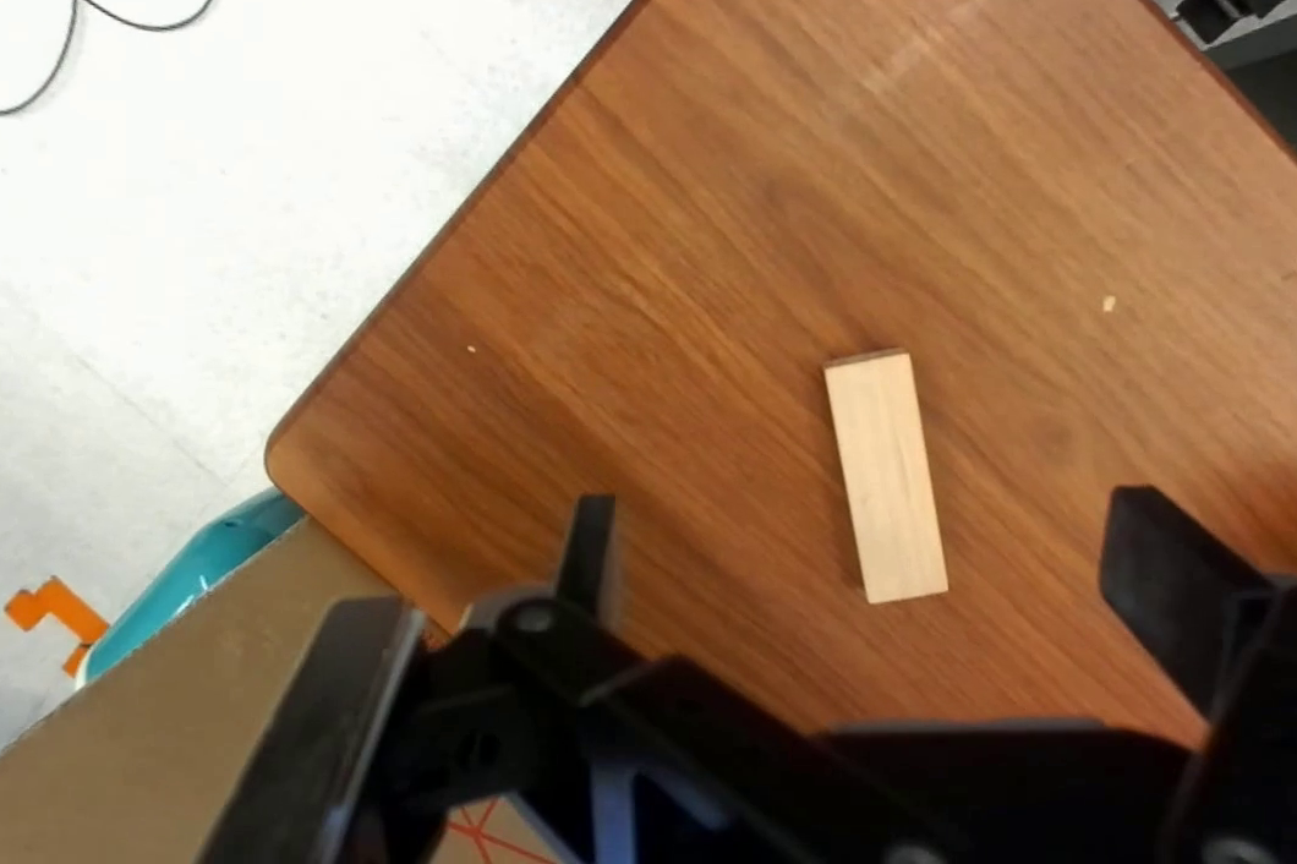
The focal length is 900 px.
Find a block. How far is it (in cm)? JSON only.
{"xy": [874, 400], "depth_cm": 31.3}
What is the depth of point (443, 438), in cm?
34.5
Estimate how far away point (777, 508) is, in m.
0.340
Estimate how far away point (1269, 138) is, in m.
0.299
